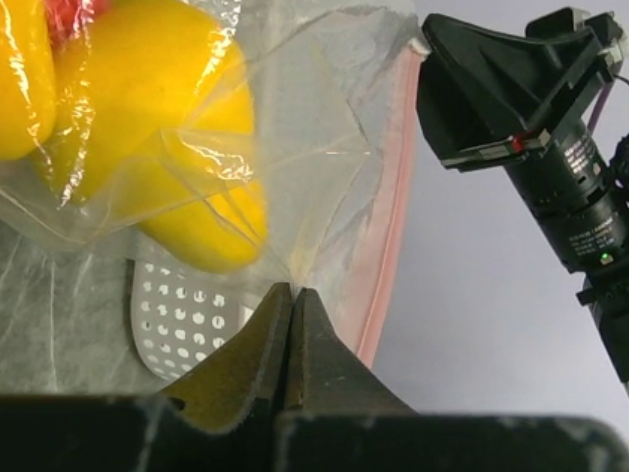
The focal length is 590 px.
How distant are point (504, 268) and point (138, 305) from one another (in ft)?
1.85

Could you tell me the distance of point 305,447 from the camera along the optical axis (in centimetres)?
3.2

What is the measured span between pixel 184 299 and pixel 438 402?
1.855 feet

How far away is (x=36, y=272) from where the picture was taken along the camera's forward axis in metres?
0.27

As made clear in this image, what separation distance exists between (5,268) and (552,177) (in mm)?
298

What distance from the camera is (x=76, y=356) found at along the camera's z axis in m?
0.30

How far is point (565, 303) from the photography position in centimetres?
75.4

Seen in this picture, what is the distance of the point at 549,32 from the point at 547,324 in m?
0.46

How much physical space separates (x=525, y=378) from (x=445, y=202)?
25.5cm

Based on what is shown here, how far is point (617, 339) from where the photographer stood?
15.11 inches

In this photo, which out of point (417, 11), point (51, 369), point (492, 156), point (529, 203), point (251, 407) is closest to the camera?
point (251, 407)

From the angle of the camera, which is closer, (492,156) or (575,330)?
(492,156)

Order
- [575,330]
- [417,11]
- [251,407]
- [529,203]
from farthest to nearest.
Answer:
[417,11] > [575,330] > [529,203] > [251,407]

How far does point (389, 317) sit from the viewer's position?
32.00 inches

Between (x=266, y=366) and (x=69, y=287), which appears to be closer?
(x=266, y=366)

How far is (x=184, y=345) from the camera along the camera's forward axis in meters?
0.32

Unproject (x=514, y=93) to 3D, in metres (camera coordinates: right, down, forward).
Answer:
(0.111, -0.079, 0.322)

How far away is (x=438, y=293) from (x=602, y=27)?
1.547ft

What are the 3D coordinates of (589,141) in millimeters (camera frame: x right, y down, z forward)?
(168, -58, 352)

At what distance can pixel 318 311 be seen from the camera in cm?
12.3

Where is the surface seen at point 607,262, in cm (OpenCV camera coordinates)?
(18.9, 1.7, 37.4)

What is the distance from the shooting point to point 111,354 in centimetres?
33.5

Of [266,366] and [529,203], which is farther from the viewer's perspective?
[529,203]
